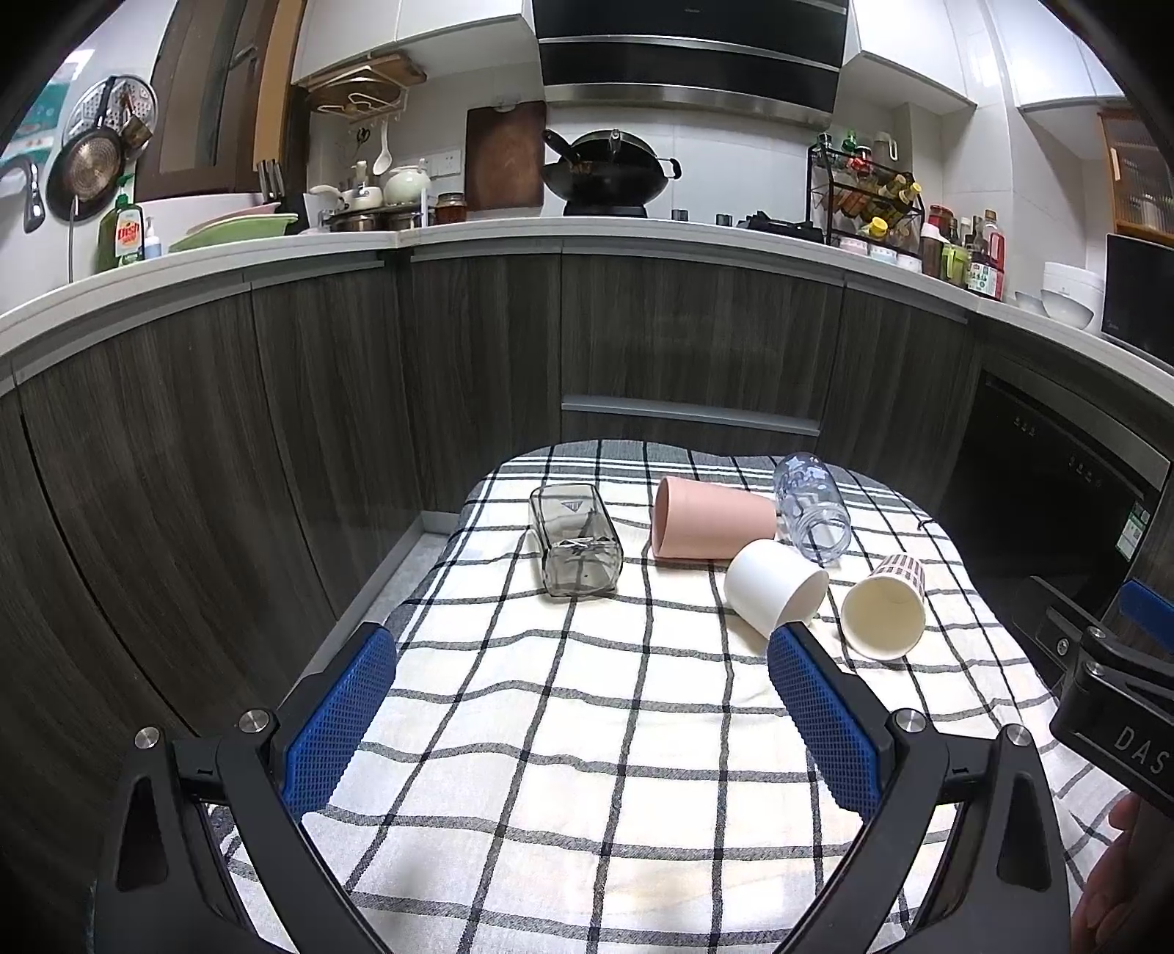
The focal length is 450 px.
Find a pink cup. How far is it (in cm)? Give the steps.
Position in the image: (698, 521)
Opposite edges: (713, 559), (715, 484)
Span in pixels = √((715 − 713)² + (559 − 484)²) = 75 px
True span ≈ 6.6 cm
Depth = focal length × true span ÷ span in pixels = 450 × 6.6 ÷ 75 = 39.6 cm
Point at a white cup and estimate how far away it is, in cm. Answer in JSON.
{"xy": [772, 588], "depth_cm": 29.4}
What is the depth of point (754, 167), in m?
1.038
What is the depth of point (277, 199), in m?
0.812
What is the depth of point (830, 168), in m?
0.853
